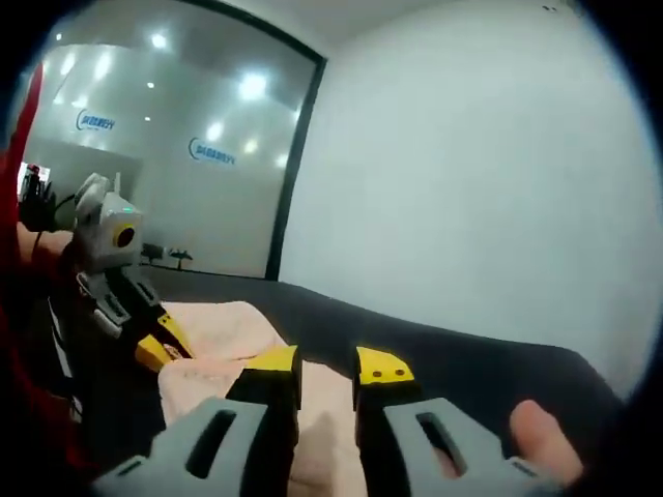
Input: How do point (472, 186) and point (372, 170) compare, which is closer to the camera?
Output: point (472, 186)
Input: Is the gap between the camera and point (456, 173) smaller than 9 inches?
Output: no
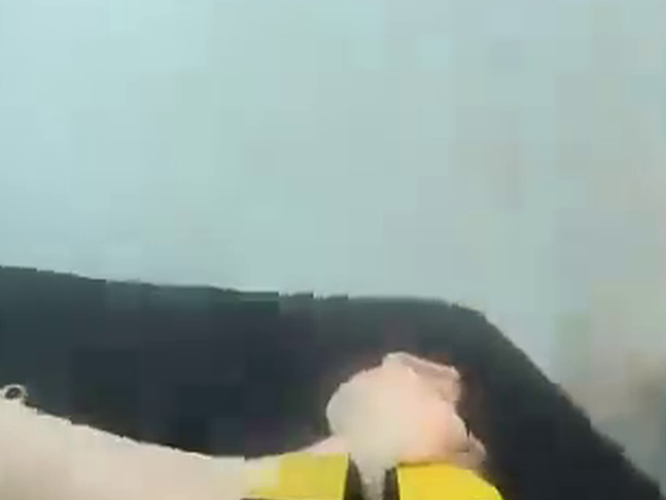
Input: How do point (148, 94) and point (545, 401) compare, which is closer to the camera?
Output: point (545, 401)
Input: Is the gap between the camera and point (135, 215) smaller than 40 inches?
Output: yes
